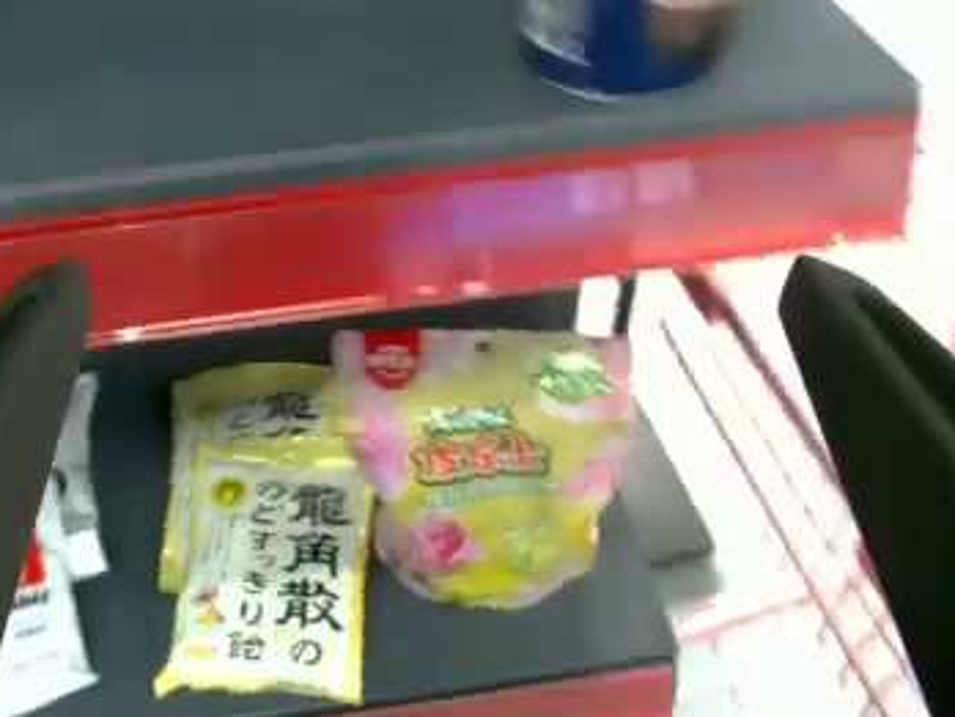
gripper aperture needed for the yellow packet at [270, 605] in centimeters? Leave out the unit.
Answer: 11.5
